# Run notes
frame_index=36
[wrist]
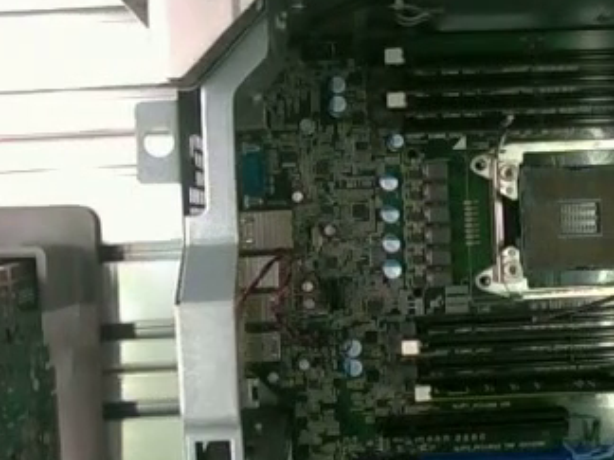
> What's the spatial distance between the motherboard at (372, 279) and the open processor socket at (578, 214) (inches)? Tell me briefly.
Around 4in, point to point.
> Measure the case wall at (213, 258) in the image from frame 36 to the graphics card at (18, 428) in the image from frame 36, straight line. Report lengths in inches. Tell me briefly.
I'd say 6in.
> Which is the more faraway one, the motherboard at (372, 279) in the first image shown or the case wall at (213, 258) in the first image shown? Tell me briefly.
Farther: the motherboard
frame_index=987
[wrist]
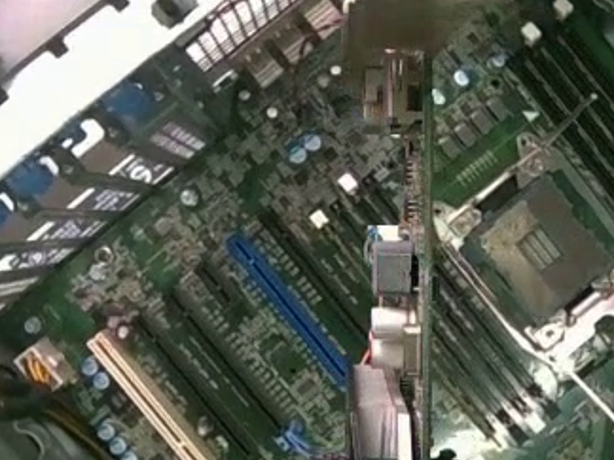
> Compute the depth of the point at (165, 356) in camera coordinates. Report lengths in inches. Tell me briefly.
Looks like 15in.
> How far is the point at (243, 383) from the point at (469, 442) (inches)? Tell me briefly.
Approximately 5in.
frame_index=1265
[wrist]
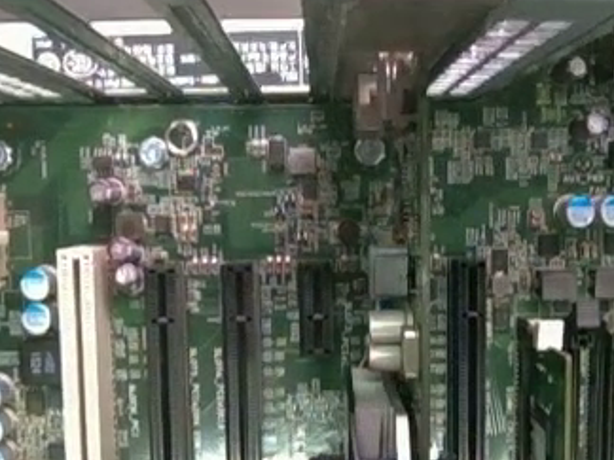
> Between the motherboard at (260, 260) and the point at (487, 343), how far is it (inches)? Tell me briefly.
Just about 3in.
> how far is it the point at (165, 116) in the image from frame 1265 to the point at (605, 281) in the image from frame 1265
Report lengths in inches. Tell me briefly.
Looks like 5in.
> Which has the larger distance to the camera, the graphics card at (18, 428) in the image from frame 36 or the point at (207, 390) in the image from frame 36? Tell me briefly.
The graphics card at (18, 428) in the image from frame 36 is further.
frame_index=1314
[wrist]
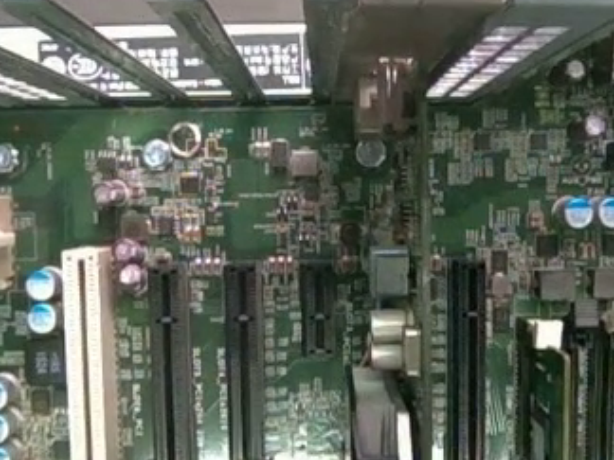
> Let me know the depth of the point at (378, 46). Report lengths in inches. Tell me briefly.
Maybe 5in.
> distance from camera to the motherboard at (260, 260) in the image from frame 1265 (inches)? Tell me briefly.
Around 8in.
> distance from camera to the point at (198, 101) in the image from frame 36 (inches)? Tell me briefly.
It's roughly 9in from the lens.
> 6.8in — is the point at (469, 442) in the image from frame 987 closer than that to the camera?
Nope
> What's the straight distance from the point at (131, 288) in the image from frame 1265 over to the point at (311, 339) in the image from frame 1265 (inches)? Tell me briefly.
I'd say 2in.
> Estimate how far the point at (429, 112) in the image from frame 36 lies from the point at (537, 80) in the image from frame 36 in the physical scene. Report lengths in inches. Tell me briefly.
It comes to 2in.
